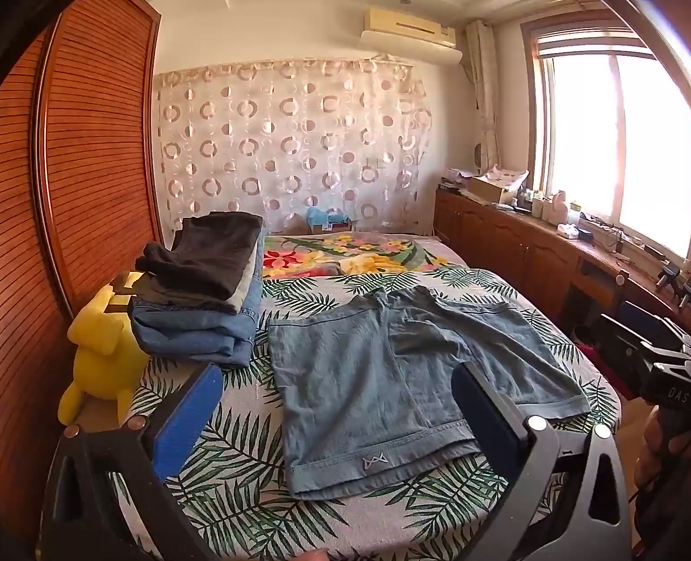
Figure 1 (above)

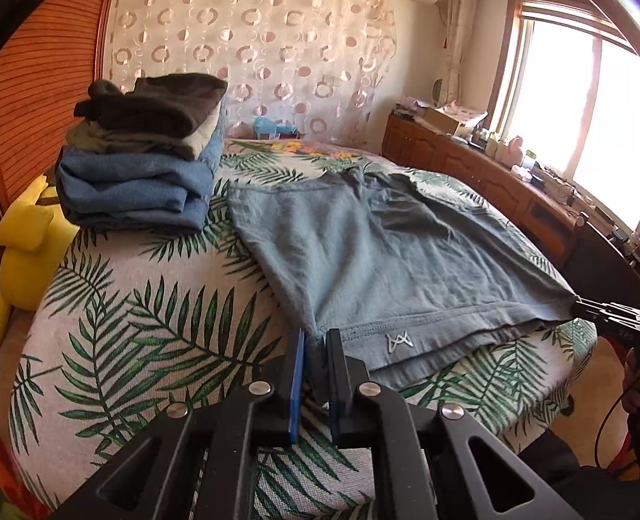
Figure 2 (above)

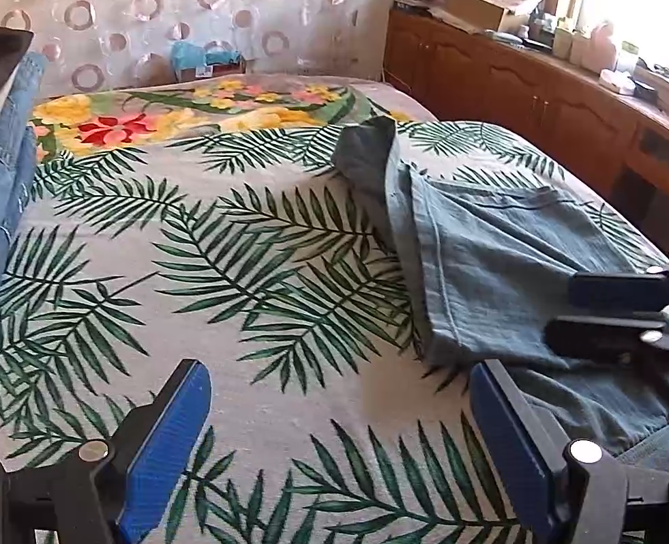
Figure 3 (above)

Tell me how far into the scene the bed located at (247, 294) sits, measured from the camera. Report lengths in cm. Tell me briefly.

Somewhere near 22.9 cm.

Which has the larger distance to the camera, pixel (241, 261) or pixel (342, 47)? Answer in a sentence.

The farther one is pixel (342, 47).

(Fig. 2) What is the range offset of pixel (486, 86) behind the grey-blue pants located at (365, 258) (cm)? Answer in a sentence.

Depth difference is 124.8 cm.

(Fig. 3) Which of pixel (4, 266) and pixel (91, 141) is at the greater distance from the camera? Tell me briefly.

Pixel (91, 141), I'd say.

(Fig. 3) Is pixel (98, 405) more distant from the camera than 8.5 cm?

Yes.

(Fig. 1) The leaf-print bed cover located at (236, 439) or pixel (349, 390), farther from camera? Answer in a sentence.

My answer is pixel (349, 390).

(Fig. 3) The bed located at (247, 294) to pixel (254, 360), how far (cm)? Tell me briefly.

4.4 cm or so.

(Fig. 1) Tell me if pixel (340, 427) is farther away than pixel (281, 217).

No.

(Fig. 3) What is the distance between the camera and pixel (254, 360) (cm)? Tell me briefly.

19.8 cm.

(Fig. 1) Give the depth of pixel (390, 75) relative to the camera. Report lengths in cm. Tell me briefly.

Close to 173.8 cm.

